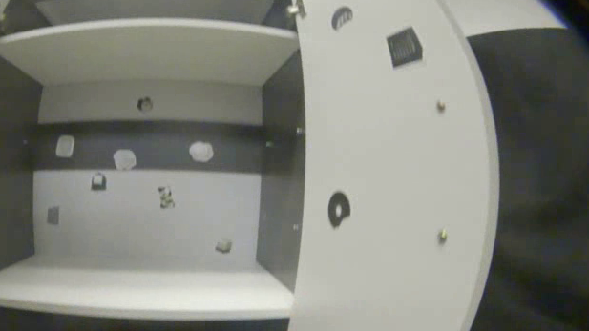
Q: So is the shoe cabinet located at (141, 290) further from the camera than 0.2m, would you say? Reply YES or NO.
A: YES
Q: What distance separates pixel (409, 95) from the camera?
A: Roughly 0.231m from the viewpoint.
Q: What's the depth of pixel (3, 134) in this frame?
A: Close to 0.349m.
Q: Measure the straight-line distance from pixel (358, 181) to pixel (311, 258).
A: roughly 0.134m
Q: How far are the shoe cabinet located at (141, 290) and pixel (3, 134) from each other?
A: Close to 0.398m.
